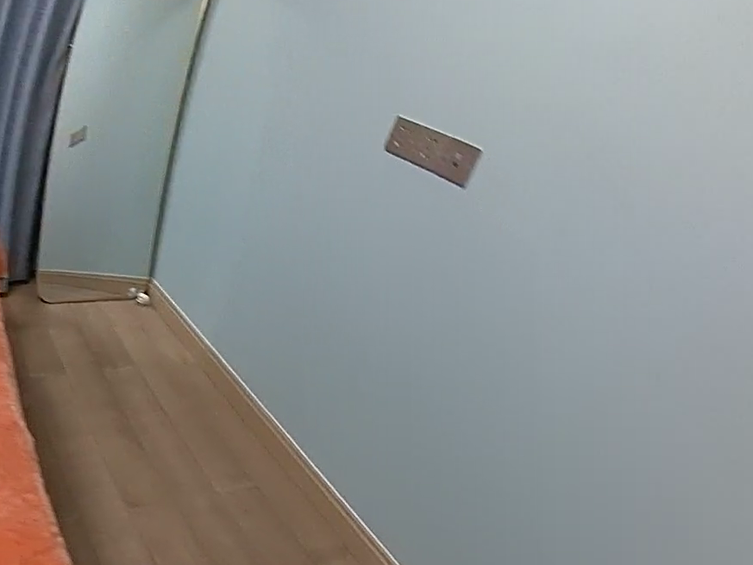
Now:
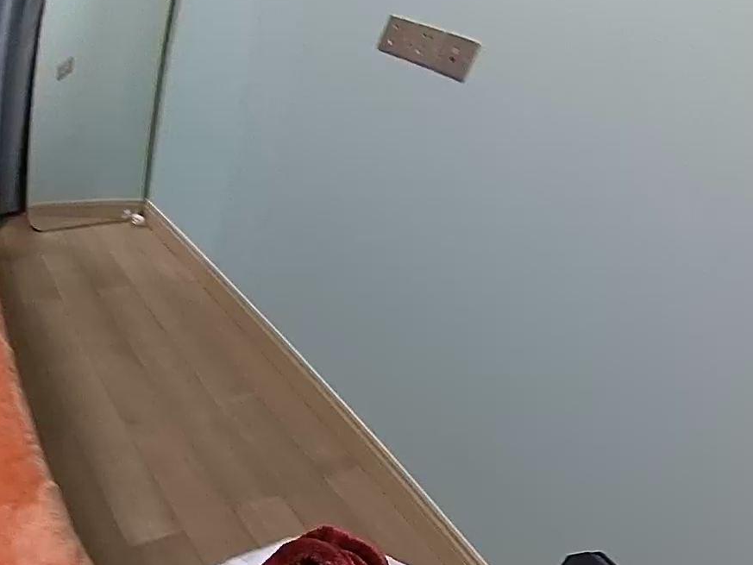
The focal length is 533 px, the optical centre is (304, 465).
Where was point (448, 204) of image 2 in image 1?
[445, 308]
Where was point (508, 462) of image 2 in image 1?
[494, 556]
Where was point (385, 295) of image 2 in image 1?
[381, 393]
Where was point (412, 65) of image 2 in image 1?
[417, 168]
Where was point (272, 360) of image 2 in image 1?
[270, 449]
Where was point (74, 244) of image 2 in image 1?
[80, 319]
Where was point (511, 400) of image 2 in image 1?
[499, 498]
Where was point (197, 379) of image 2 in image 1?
[197, 464]
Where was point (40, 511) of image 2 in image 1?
out of view
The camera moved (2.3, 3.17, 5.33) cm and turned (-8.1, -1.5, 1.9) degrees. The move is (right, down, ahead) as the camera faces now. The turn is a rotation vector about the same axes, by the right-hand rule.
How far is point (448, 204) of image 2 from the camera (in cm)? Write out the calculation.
In image 1: (445, 308)
Lens distortion: too large to triangulate
Depth by eye ≈ 92.1 cm
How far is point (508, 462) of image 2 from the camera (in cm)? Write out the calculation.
In image 1: (494, 556)
Lens distortion: too large to triangulate
Depth by eye ≈ 99.6 cm
